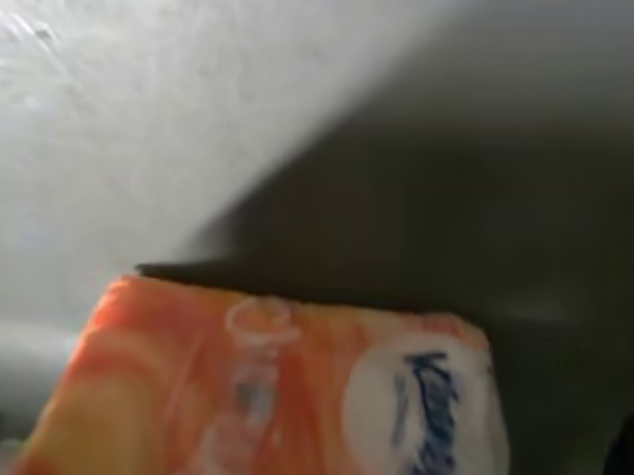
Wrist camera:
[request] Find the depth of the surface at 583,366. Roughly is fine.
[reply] It's about 0.13 m away.
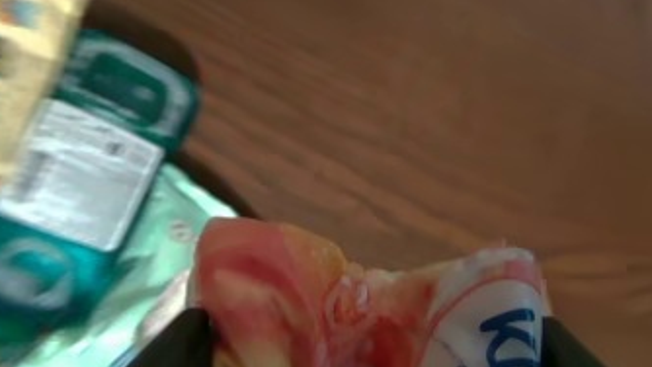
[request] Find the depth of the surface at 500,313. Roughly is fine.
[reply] It's about 0.08 m away.
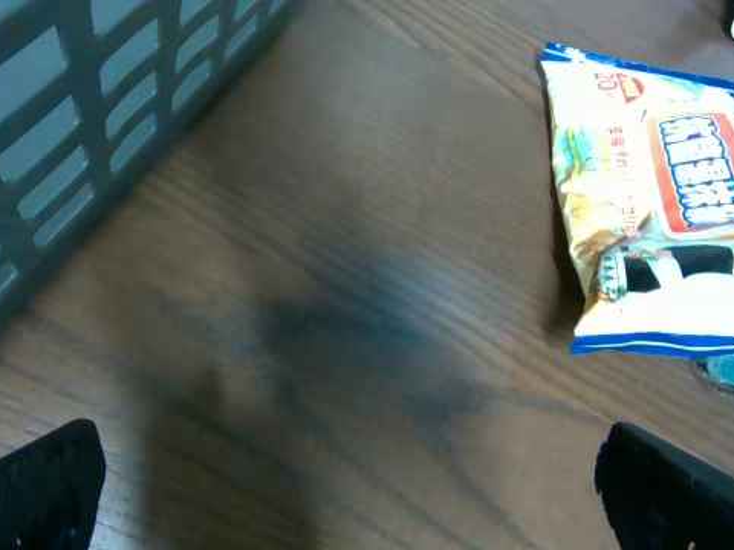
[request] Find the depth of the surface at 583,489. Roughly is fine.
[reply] It's about 0.23 m away.
